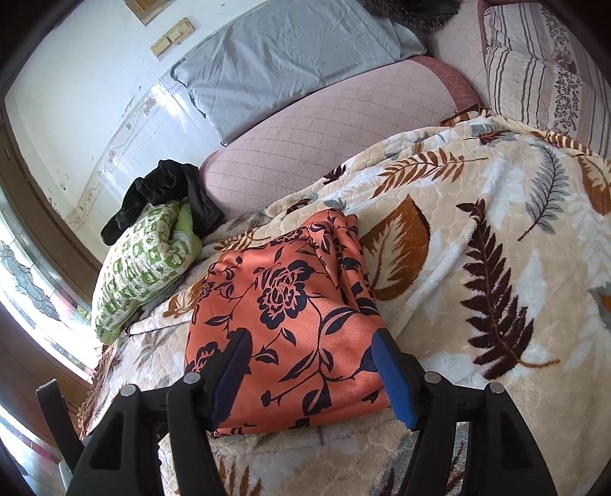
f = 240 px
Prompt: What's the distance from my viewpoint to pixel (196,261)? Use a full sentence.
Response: Pixel (196,261) appears at a camera distance of 567 mm.

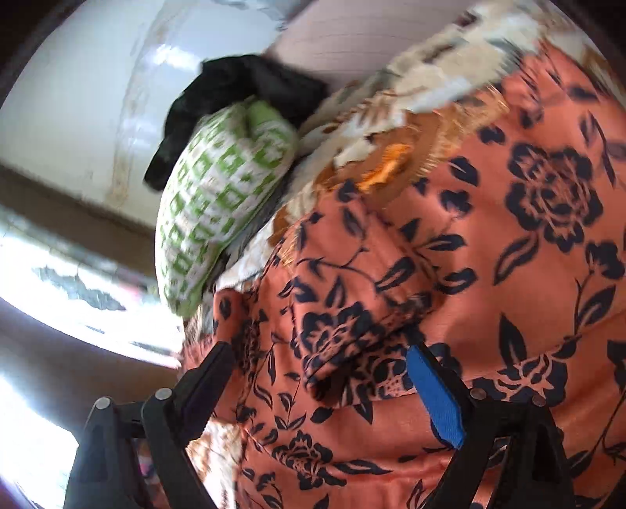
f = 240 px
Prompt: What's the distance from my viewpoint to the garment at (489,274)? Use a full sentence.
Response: The garment at (489,274) appears at a camera distance of 97 mm.

